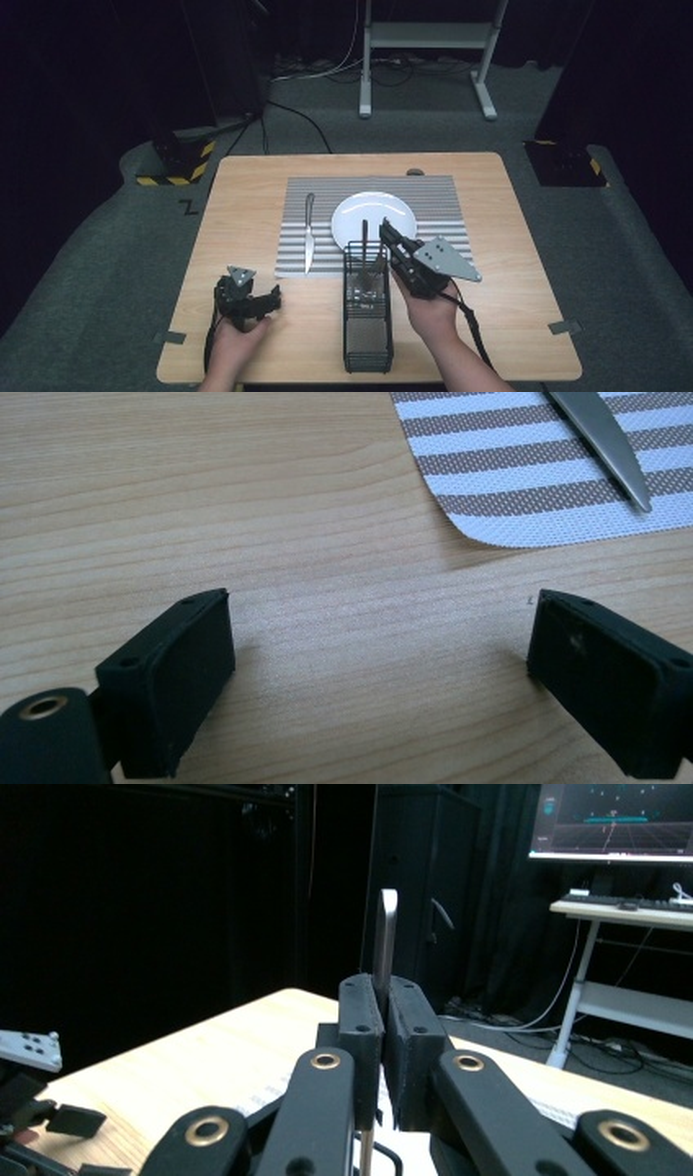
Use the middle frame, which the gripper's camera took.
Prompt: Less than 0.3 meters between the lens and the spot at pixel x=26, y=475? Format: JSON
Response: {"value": true}

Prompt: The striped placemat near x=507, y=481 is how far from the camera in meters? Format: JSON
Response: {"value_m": 0.132}

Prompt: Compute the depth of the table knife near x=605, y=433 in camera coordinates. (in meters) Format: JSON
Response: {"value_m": 0.138}

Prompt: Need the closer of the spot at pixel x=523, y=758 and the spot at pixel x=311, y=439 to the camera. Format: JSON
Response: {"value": "spot at pixel x=523, y=758"}

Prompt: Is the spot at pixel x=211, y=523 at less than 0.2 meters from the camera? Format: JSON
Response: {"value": true}

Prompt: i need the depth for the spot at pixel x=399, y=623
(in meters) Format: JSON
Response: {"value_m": 0.107}

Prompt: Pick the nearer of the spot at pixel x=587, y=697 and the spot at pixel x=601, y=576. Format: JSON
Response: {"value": "spot at pixel x=587, y=697"}

